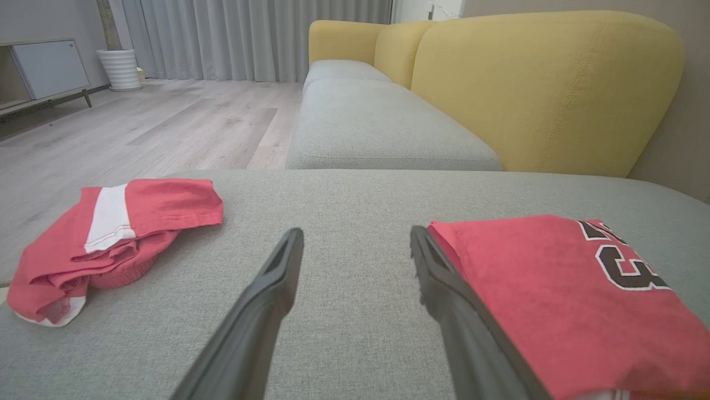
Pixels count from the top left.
Q1. Which of the two, the surface at (333, 71) or the surface at (119, 38), is further from the camera?
A1. the surface at (119, 38)

Q2. Which of the two, the surface at (217, 99) or the jersey at (565, 294), is further from the camera?
A2. the surface at (217, 99)

Q3. Which of the two, the surface at (603, 91) or the surface at (293, 175), is further from the camera?
A3. the surface at (603, 91)

Q4. Which of the two, the surface at (143, 236) or the surface at (264, 223), is further from the camera?
A4. the surface at (264, 223)

Q5. How far does the surface at (603, 91) sit from the surface at (217, 99) (millimetres)?
A5. ~2746 millimeters

Q6. If I drew a straight line from the surface at (264, 223) to the jersey at (565, 294), how long would it be (millimetres)?
A6. ~304 millimeters

Q7. distance the surface at (143, 236) and the surface at (119, 38)
Report lengths in millimetres.
A7. ~3862 millimeters

